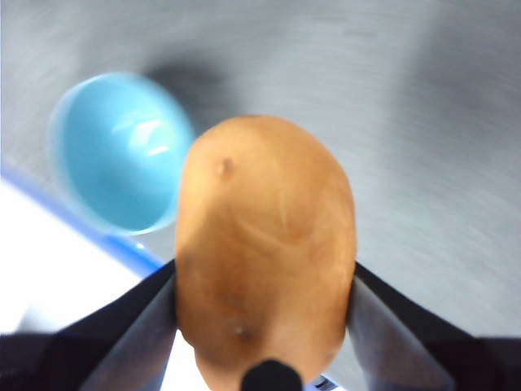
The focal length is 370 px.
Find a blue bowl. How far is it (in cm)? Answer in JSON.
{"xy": [118, 150], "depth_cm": 32.1}
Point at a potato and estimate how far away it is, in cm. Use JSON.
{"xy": [264, 245], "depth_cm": 9.4}
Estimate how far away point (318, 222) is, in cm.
9.7
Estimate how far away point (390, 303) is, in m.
0.097
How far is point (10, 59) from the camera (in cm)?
35.2
